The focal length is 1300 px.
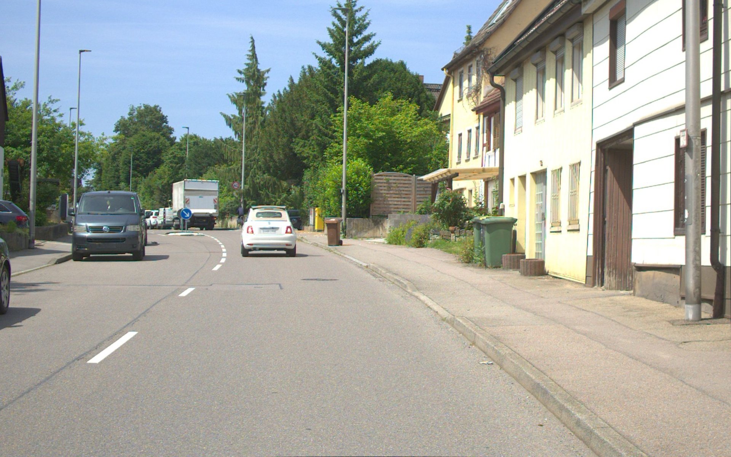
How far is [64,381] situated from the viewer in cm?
1112

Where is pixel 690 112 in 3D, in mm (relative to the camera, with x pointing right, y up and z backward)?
(4134, 1401, -16455)

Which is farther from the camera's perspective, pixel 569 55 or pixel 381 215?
pixel 381 215

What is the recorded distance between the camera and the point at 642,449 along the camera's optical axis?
766cm

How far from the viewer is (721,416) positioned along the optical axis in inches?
339

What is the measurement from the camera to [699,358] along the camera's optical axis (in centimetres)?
1161

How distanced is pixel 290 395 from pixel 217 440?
2.08 metres

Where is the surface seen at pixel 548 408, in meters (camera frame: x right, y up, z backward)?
(1.41, -1.39, -9.90)

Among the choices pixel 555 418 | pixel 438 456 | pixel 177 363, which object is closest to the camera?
pixel 438 456

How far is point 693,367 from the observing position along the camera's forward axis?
433 inches

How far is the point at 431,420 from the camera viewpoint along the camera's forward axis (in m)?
9.29

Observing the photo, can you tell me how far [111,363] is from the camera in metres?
12.4

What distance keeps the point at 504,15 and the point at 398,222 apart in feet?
33.6

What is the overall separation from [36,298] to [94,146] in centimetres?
5457

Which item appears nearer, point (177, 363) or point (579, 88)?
point (177, 363)

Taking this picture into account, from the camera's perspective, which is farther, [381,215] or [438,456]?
[381,215]

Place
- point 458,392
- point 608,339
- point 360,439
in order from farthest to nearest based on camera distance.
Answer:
point 608,339
point 458,392
point 360,439

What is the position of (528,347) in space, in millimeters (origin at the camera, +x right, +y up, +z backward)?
(1626, -1207, -12806)

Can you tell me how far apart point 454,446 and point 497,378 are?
327 cm

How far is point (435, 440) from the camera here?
8551mm

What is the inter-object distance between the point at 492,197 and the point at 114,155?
39.9 metres

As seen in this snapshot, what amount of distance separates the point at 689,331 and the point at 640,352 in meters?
1.80

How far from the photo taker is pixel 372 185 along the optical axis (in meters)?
57.1
